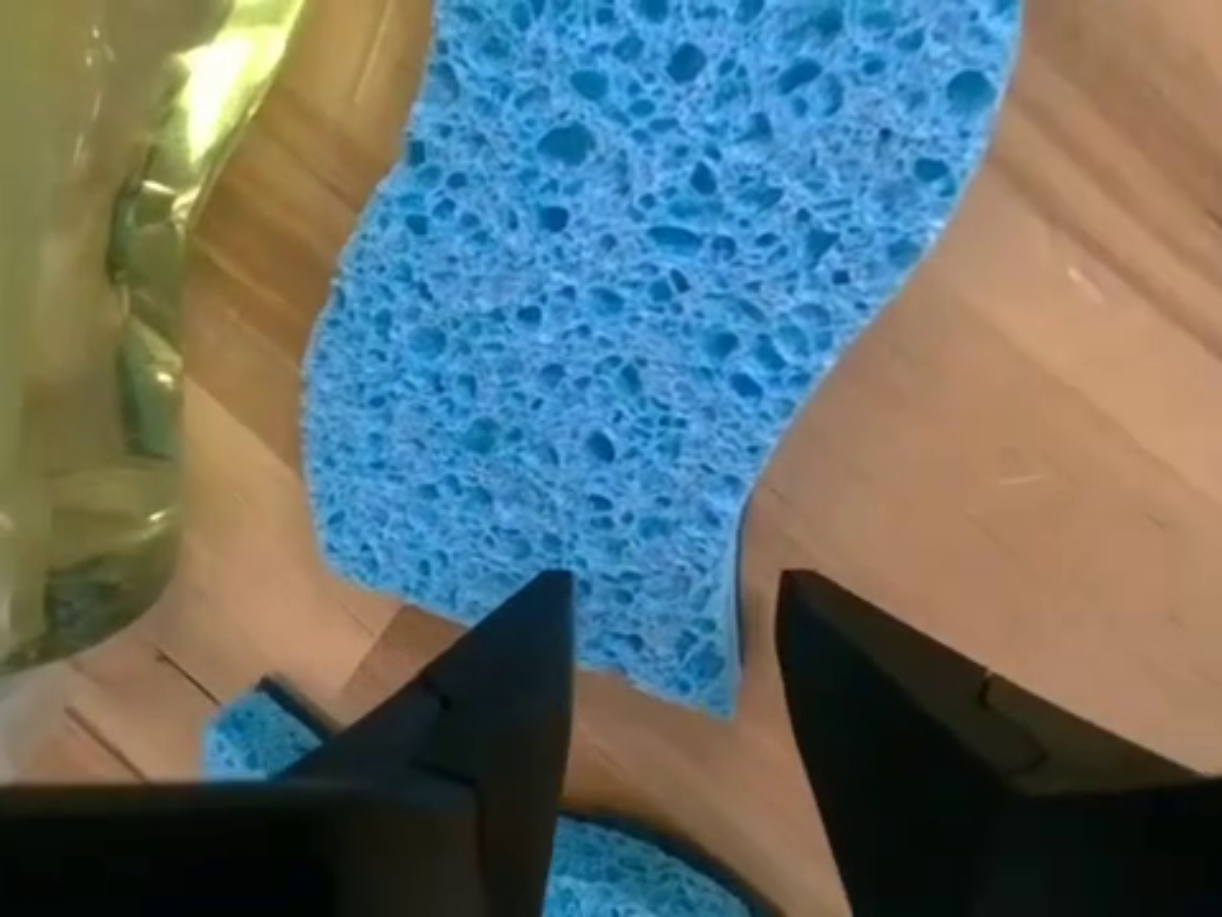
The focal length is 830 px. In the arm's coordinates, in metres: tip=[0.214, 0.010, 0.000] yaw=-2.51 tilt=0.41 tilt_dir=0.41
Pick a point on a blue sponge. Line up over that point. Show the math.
Blue sponge: at (645, 334)
Spot straight below the gripper: (690, 598)
Gap right in the image ≈ -0.005 m
Gap up in the image ≈ 0.034 m
Image right, in the arm's axes = (cos(yaw), sin(yaw)) = (cos(-2.51), sin(-2.51)) = (-0.807, -0.590)
Image up, in the arm's axes = (-sin(yaw), cos(yaw)) = (0.590, -0.807)
Move = gap right · image right + gap up · image up = -0.005 · (-0.807, -0.590) + 0.034 · (0.590, -0.807) = (0.024, -0.024) m
Target = tip + move = (0.214, 0.010) + (0.024, -0.024) = (0.238, -0.014) m
Length of the move = √(0.024² + (-0.024)²) = 0.034 m
Lined up to begin with (within 0.02 m)? 0.034 ≥ 0.02, so no
